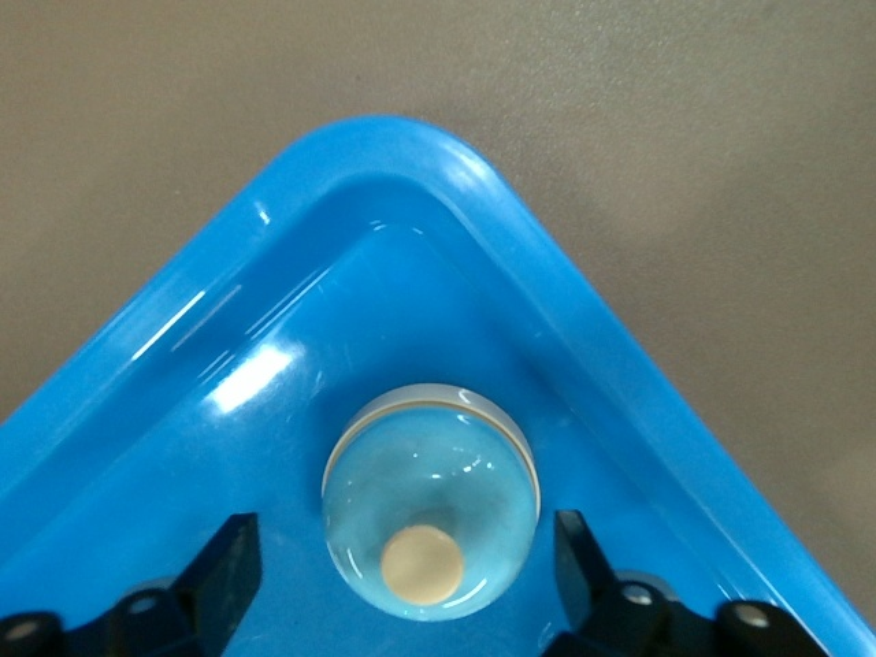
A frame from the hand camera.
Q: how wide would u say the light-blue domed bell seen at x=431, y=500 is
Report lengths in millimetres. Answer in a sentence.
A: In reality, the light-blue domed bell seen at x=431, y=500 is 58 mm wide.
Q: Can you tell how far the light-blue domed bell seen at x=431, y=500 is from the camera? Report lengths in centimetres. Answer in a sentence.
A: The light-blue domed bell seen at x=431, y=500 sits 12.9 cm from the camera.
